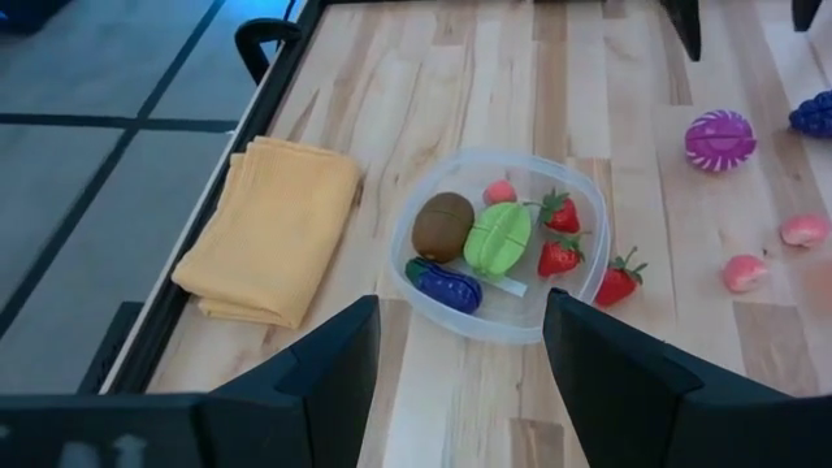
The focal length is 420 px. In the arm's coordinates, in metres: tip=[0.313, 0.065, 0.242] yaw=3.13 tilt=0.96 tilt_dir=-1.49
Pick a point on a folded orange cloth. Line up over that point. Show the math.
Folded orange cloth: at (265, 228)
Where the gripper would land: (479, 453)
Gap right in the picture ≈ -0.190 m
Gap up in the picture ≈ 0.196 m
Picture right, in the arm's axes = (cos(yaw), sin(yaw)) = (cos(3.13), sin(3.13)) = (-1.000, 0.012)
Picture up, in the arm's axes = (-sin(yaw), cos(yaw)) = (-0.012, -1.000)
Move = gap right · picture right + gap up · picture up = -0.190 · (-1.000, 0.012) + 0.196 · (-0.012, -1.000) = (0.188, -0.198) m
New position = tip + move = (0.313, 0.065) + (0.188, -0.198) = (0.501, -0.133) m
Distance to move = √(0.188² + (-0.198)²) = 0.273 m
Lined up before moving (within 0.02 m)? 0.273 ≥ 0.02, so no
